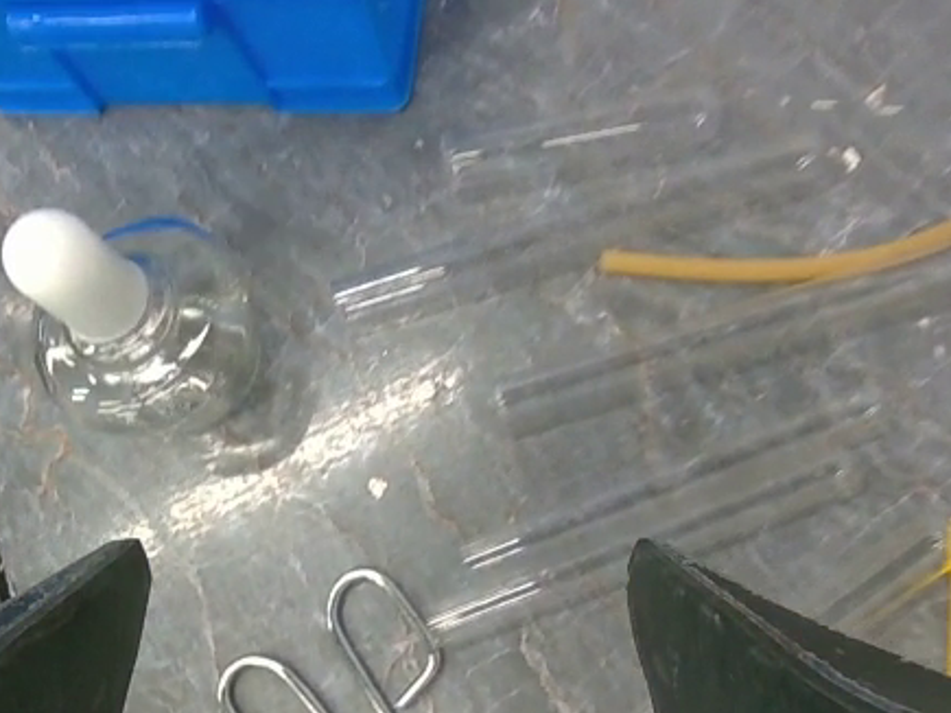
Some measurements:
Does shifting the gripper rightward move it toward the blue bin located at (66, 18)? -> nope
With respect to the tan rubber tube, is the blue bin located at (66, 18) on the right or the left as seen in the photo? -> left
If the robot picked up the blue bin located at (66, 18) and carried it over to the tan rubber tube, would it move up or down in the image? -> down
